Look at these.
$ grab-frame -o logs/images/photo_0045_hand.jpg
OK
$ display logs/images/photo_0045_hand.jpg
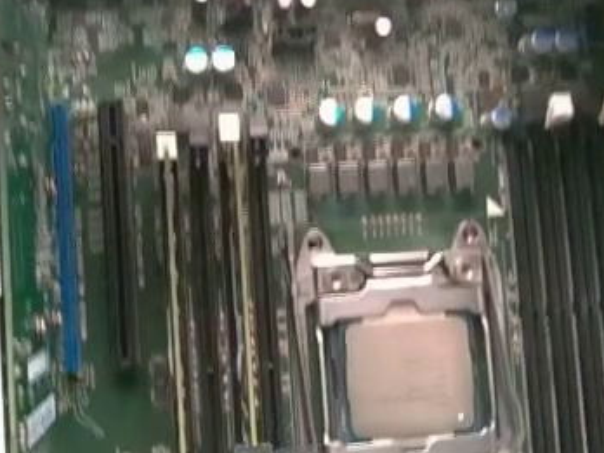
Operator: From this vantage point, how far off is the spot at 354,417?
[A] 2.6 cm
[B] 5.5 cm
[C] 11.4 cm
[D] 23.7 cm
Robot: D
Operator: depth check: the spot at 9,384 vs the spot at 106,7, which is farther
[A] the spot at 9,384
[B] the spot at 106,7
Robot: B
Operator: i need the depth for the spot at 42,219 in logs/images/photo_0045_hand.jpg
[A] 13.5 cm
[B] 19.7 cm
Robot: B
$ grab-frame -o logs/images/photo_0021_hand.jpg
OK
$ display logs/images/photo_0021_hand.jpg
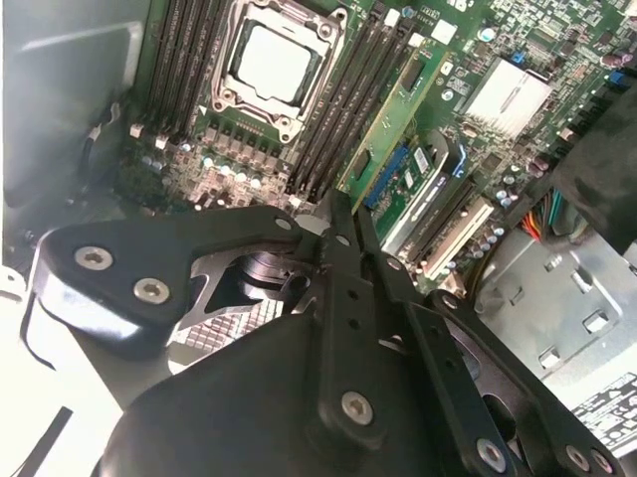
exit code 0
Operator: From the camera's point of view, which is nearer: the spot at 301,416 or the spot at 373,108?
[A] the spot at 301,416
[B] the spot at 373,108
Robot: A
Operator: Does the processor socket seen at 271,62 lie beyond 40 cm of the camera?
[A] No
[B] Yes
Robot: A
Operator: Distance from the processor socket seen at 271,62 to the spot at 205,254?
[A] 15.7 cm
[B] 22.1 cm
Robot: B
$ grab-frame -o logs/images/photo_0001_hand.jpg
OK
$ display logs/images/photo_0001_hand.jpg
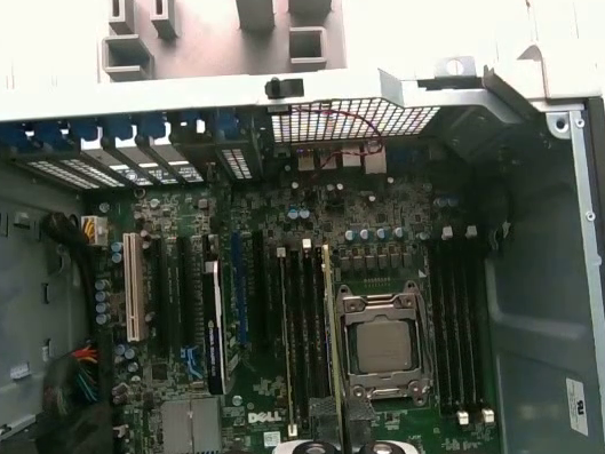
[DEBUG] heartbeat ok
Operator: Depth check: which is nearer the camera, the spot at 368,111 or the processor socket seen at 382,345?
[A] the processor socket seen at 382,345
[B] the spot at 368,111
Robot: B
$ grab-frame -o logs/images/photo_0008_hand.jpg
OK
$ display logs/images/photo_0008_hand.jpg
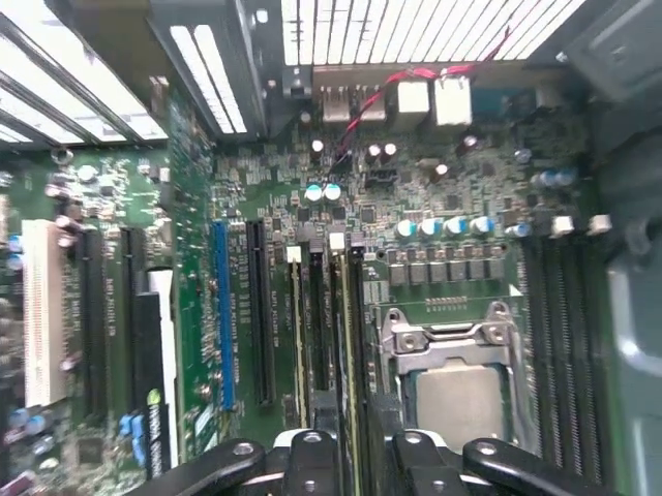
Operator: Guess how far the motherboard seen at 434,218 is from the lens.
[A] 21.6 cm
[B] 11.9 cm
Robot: A
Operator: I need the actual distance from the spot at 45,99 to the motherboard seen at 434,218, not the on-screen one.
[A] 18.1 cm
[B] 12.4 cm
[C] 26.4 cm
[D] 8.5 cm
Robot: A
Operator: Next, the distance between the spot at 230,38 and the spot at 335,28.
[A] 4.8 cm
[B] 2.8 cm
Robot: A
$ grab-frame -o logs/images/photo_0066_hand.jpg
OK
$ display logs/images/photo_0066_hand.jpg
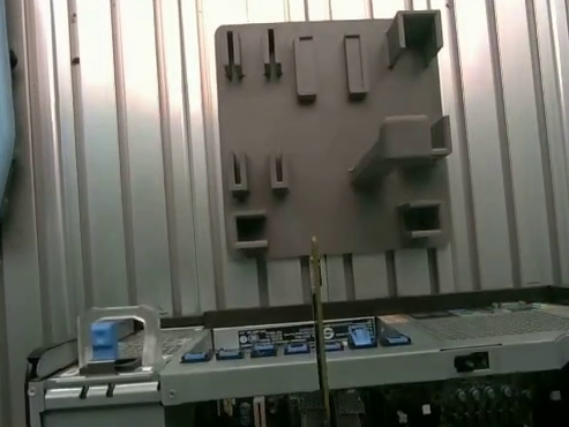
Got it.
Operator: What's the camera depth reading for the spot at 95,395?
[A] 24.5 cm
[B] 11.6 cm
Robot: A
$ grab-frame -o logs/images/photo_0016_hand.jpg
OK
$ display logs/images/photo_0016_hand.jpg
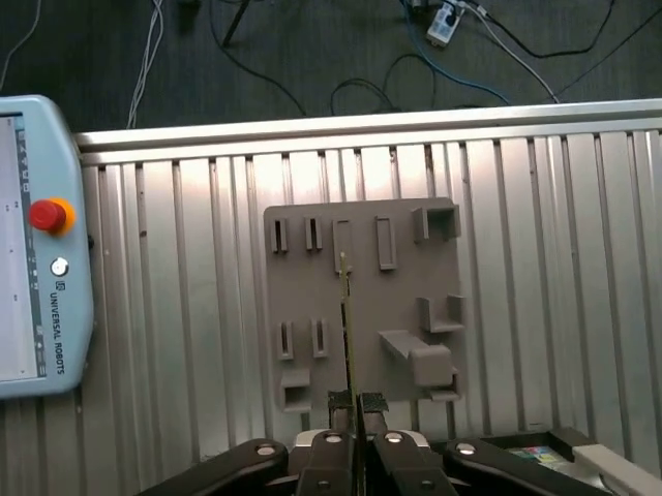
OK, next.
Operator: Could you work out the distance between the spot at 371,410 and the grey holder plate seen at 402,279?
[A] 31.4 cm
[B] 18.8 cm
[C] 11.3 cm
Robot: A
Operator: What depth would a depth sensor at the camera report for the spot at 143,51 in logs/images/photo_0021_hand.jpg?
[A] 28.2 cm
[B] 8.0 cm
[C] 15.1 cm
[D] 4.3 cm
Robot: A
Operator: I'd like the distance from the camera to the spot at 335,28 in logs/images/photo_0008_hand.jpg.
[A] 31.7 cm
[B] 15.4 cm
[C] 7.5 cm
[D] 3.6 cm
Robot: B
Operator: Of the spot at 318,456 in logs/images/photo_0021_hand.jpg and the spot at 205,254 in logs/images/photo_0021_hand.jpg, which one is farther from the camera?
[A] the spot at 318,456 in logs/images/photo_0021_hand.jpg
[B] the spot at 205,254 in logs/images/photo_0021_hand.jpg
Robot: B
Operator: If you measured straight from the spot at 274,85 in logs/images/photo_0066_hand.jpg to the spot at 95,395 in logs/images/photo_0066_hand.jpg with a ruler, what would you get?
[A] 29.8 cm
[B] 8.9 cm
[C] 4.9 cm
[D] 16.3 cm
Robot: A
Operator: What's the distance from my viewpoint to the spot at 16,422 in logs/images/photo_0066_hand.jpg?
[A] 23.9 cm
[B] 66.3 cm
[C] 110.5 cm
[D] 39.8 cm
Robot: D
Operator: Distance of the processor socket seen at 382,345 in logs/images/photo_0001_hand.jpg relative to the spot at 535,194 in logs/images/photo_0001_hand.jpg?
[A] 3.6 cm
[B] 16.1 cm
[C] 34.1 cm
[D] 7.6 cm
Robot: B
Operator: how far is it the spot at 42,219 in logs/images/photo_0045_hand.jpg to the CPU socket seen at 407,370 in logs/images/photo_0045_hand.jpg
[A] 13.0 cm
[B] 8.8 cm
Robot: A
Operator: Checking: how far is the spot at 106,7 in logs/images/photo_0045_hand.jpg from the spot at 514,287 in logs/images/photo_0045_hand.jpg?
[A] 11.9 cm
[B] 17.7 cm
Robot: B
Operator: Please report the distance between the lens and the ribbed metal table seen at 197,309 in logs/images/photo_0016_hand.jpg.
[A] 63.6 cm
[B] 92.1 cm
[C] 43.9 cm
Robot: C
